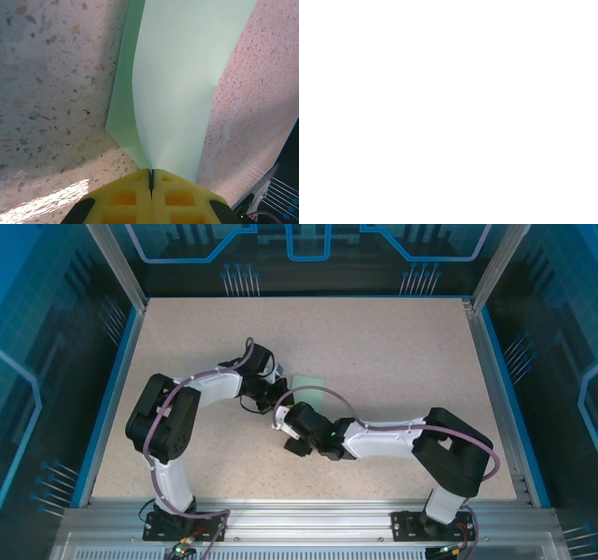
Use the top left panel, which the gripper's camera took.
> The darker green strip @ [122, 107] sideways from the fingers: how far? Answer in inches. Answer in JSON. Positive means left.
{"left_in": 0.6}
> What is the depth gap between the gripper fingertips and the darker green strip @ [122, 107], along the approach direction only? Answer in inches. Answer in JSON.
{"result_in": 0.7}
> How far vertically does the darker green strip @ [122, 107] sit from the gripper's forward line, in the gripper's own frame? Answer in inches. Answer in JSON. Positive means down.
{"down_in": -1.3}
